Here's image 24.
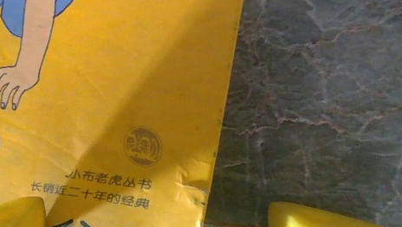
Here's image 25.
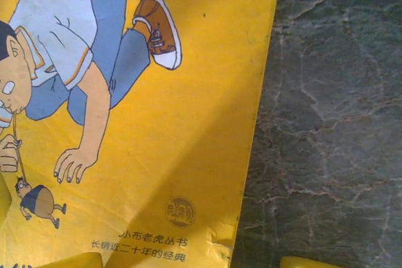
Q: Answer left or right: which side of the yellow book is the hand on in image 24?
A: right
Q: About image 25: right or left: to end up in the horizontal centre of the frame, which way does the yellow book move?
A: right
